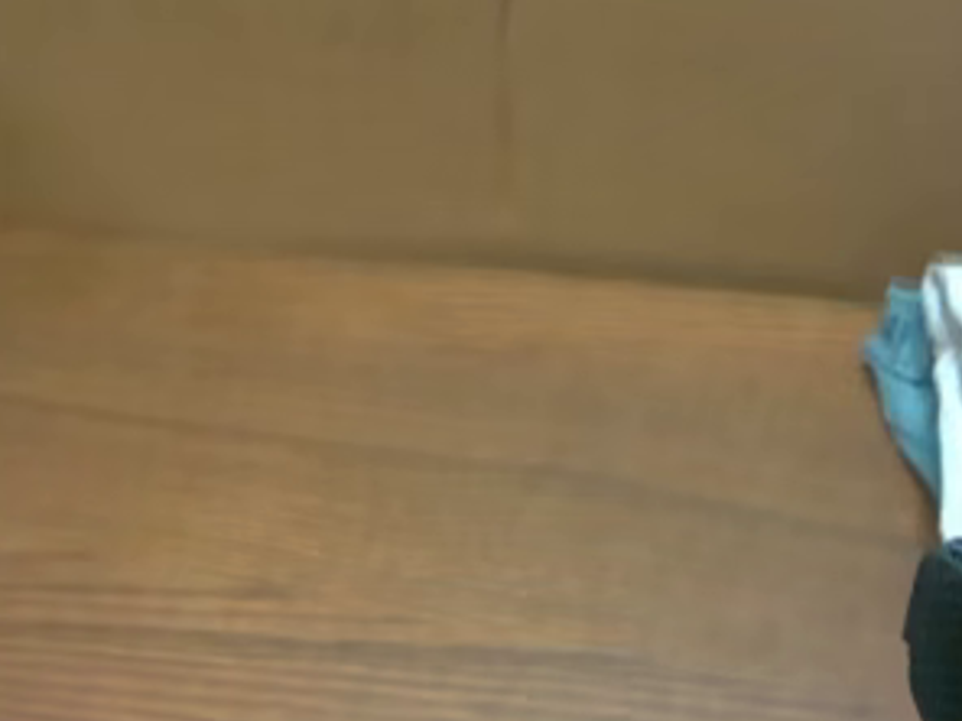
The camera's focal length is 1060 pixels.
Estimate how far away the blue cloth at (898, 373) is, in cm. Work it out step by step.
Real size ≈ 9.0 cm
Endpoints: (889, 287), (909, 461)
Size in pixels = √((909 - 889)² + (461 - 287)²) = 175 px
Depth = focal length × real size / size in pixels = 1060 × 9.0 / 175 = 54.5 cm
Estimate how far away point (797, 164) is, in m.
0.59
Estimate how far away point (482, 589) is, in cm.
49.1
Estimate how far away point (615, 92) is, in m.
0.59
